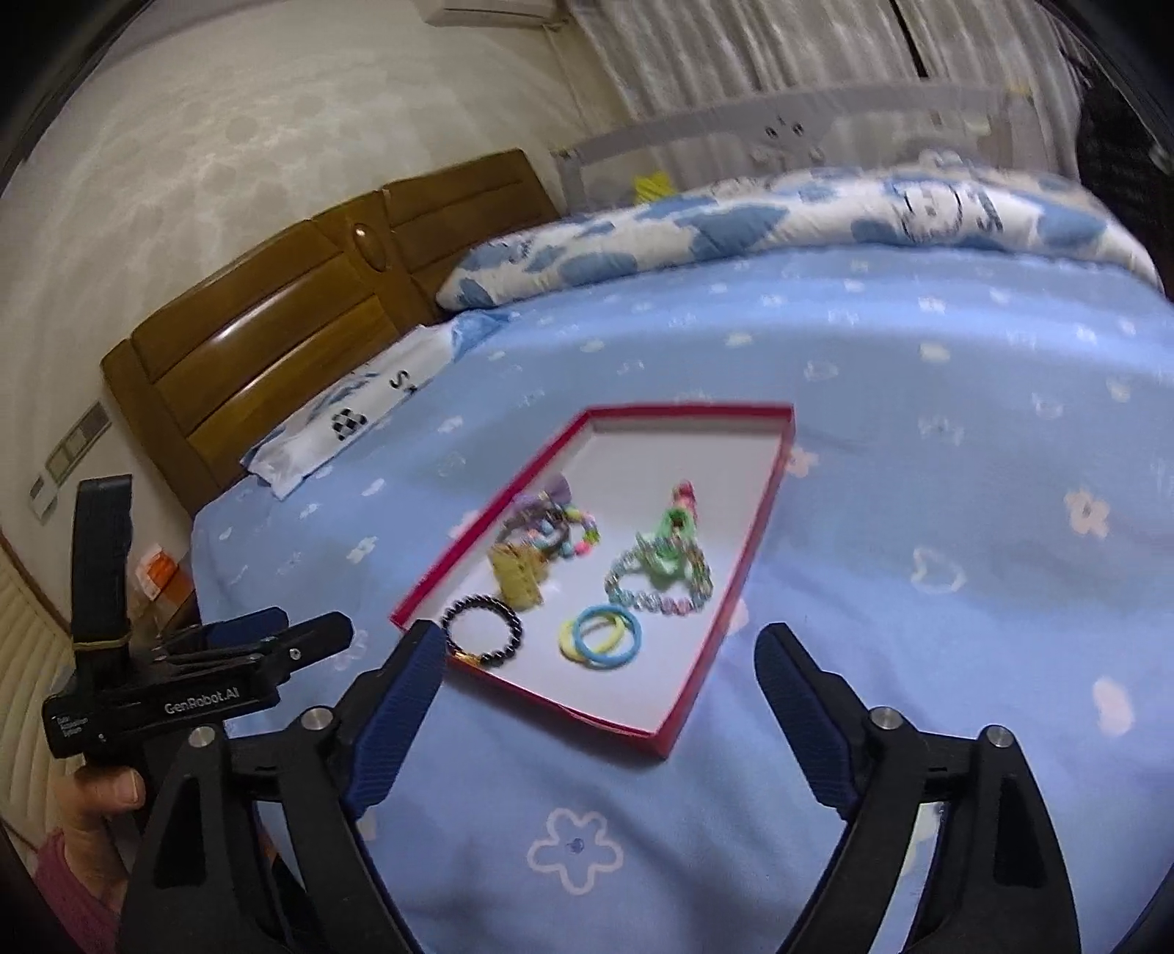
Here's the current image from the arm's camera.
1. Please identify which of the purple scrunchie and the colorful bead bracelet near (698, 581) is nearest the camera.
colorful bead bracelet
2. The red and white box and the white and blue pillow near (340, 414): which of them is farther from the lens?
white and blue pillow
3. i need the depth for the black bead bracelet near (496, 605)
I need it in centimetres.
30.3
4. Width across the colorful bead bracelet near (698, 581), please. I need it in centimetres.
4.6
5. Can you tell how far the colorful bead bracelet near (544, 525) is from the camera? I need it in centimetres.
34.8
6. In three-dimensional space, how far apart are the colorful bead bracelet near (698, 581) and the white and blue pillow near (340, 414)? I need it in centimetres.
83.3
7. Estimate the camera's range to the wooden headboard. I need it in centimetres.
92.2
